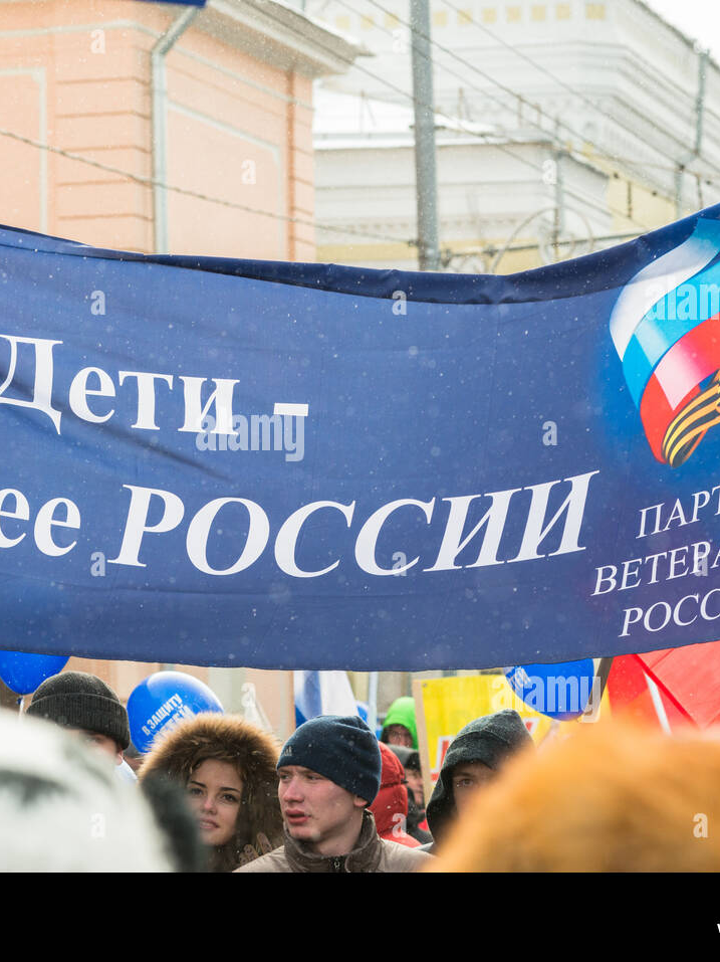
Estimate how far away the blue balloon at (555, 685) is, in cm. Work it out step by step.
Edges: (505, 676), (594, 667)
Physical size ≈ 39.2 cm
Apparent size = √((594 - 505)² + (676 - 667)²) = 89 px
Focal length ≈ 1740 px
Distance from the camera = focal length · physical size / apparent size = 1740 · 39.2 / 89 = 766.4 cm
